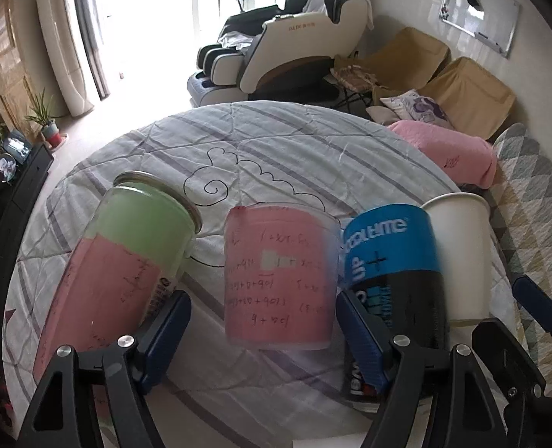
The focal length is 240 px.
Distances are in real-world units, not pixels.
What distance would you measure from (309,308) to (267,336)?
2.3 cm

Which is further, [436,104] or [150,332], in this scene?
[436,104]

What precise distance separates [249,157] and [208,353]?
0.554ft

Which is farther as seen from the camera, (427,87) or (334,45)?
(334,45)

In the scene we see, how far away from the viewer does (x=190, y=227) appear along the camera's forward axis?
0.13 m

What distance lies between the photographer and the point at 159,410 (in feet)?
0.32

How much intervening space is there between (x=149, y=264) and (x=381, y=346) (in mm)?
105

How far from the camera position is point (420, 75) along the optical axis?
1104 mm

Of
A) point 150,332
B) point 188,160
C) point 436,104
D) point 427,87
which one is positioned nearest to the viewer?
point 150,332

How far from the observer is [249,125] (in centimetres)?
24.6

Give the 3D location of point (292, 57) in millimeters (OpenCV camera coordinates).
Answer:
(122, -1072, 1233)

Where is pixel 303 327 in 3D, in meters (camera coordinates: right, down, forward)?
(0.013, 0.048, 0.101)

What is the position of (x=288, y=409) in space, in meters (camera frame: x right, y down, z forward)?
(0.009, 0.110, 0.108)

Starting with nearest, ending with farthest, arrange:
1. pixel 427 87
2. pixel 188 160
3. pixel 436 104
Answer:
pixel 188 160 < pixel 436 104 < pixel 427 87

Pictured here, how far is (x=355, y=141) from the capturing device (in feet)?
0.81

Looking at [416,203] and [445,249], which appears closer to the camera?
[445,249]

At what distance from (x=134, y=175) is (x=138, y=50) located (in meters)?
3.08

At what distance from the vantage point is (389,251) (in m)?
0.11

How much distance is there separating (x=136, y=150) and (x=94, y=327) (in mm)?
198

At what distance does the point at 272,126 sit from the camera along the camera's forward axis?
24.7cm

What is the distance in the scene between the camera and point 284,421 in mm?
103

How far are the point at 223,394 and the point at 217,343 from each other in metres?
0.03

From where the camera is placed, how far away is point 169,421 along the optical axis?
93mm
